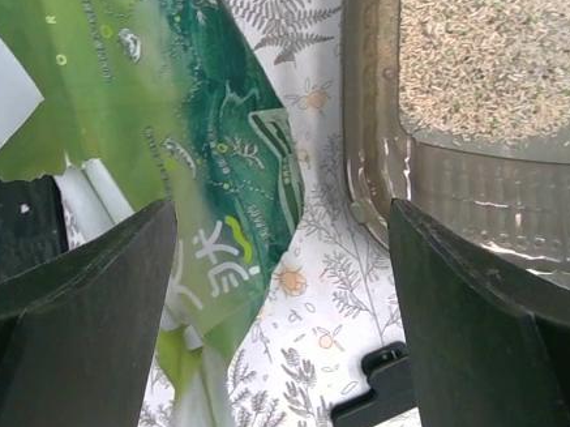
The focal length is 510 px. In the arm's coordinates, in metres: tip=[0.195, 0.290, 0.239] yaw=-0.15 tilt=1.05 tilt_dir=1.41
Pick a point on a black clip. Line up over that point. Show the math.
Black clip: at (385, 367)
Where the gripper would land: (281, 221)
Gap right in the picture ≈ 0.070 m
Gap up in the picture ≈ -0.096 m
Picture right, in the arm's axes = (cos(yaw), sin(yaw)) = (cos(-0.15), sin(-0.15)) = (0.989, -0.149)
Picture up, in the arm's axes = (-sin(yaw), cos(yaw)) = (0.149, 0.989)
Move = gap right × picture right + gap up × picture up = 0.070 × (0.989, -0.149) + (-0.096) × (0.149, 0.989) = (0.055, -0.105) m
Target = tip + move = (0.195, 0.290) + (0.055, -0.105) = (0.250, 0.185) m
Distance to move = √(0.055² + (-0.105)²) = 0.119 m
Lined up to begin with (within 0.02 m)? 0.119 ≥ 0.02, so no
